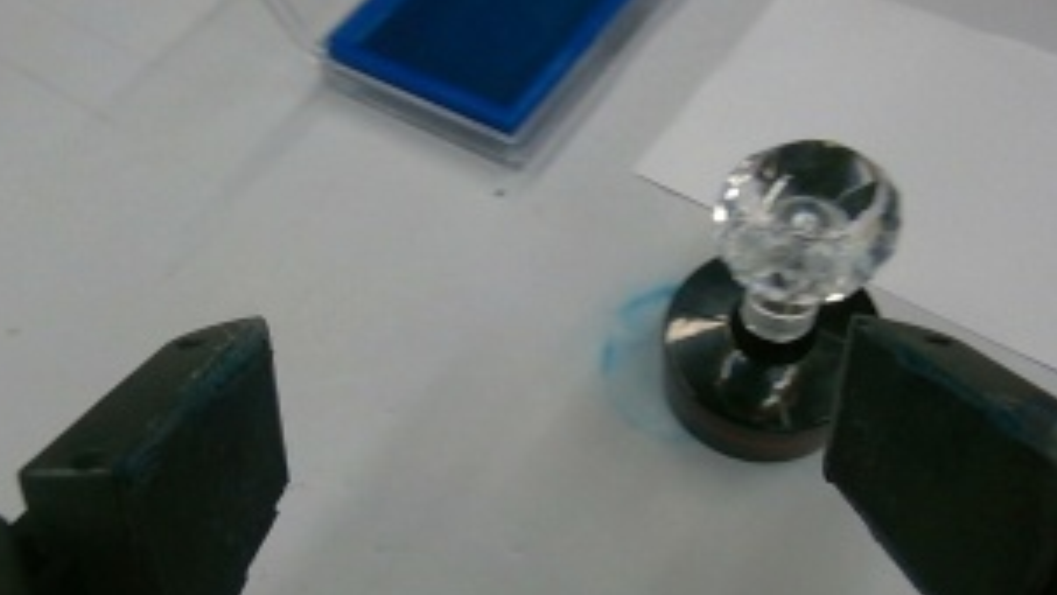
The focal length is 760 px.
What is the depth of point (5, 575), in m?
0.064
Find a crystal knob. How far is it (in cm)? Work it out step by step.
Position in the image: (810, 197)
Endpoints: (741, 161), (851, 293)
Size in pixels = sqrt((851 - 741)^2 + (293 - 161)^2) = 172 px
Actual size: about 3.4 cm
Distance from the camera = focal length * actual size / size in pixels = 760 * 3.4 / 172 = 15.0 cm
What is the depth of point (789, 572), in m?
0.183
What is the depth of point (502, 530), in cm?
19.8
